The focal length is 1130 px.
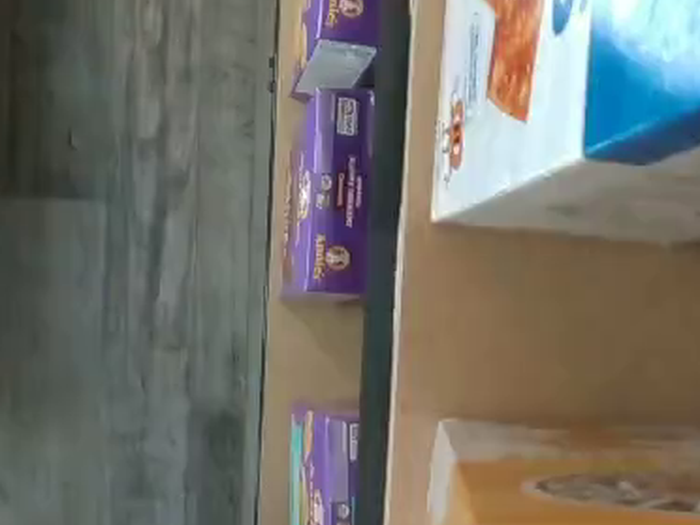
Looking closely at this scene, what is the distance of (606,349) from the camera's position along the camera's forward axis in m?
0.329

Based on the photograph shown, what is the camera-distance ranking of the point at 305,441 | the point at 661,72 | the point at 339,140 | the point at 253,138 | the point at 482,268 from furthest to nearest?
the point at 253,138, the point at 305,441, the point at 339,140, the point at 482,268, the point at 661,72

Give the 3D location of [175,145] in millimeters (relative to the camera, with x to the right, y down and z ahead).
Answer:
(-153, -102, 1044)

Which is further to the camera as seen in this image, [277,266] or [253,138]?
[253,138]

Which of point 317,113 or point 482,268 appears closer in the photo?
point 482,268

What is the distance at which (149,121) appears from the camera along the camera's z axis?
1042mm

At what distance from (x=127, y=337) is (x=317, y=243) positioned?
1.025 ft

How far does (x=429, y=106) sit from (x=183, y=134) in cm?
73.9

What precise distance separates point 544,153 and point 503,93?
3.8cm

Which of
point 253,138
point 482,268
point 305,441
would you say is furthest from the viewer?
point 253,138

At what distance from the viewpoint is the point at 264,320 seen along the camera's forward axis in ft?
3.417

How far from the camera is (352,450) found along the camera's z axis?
0.773 m

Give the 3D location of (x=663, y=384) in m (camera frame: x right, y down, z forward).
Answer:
(0.094, 0.036, 0.331)

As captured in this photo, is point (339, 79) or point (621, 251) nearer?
point (621, 251)

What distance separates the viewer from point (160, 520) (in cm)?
102.1

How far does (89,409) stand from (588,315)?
76.0 centimetres

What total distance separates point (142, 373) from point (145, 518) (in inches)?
5.06

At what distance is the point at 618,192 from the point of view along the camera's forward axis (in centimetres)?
23.2

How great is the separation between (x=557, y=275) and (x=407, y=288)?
0.147 ft

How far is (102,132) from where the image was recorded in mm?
1035

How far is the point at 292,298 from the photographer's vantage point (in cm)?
88.5

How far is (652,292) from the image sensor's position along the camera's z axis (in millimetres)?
332

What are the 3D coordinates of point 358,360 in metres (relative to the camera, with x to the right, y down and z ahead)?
(0.007, 0.084, 0.982)
